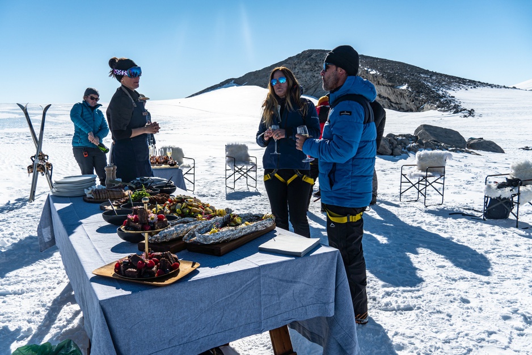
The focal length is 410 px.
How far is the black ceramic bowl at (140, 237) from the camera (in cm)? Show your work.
Opposite edges: (116, 234), (177, 219)
Physical size ≈ 34.3 cm
Size in the image = √((177 − 116)² + (234 − 219)²) = 63 px
Depth = focal length × physical size ÷ size in the image = 410 × 34.3 ÷ 63 = 223.2 cm
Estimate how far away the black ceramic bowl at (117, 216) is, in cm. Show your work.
Opposite edges: (102, 215), (132, 212)
Physical size ≈ 19.4 cm
Size in the image = √((132 − 102)² + (215 − 212)²) = 30 px
Depth = focal length × physical size ÷ size in the image = 410 × 19.4 ÷ 30 = 265.1 cm
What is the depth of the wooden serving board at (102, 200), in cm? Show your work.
Opposite edges: (82, 197), (127, 199)
Physical size ≈ 37.9 cm
Size in the image = √((127 − 82)² + (199 − 197)²) = 45 px
Depth = focal length × physical size ÷ size in the image = 410 × 37.9 ÷ 45 = 345.3 cm
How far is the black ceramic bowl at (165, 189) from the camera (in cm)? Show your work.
Opposite edges: (154, 188), (174, 185)
Physical size ≈ 18.3 cm
Size in the image = √((174 − 154)² + (188 − 185)²) = 20 px
Depth = focal length × physical size ÷ size in the image = 410 × 18.3 ÷ 20 = 375.1 cm
